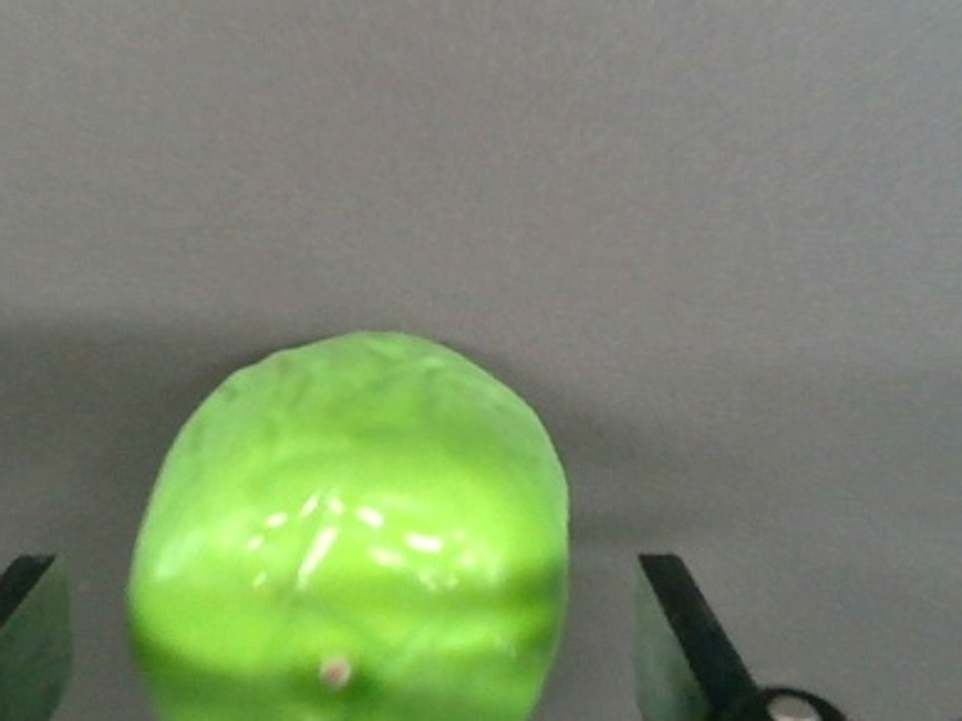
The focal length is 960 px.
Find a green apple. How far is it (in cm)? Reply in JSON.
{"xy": [350, 581], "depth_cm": 12.5}
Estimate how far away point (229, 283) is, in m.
0.19
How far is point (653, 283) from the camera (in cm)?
19.0
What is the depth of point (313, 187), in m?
0.19
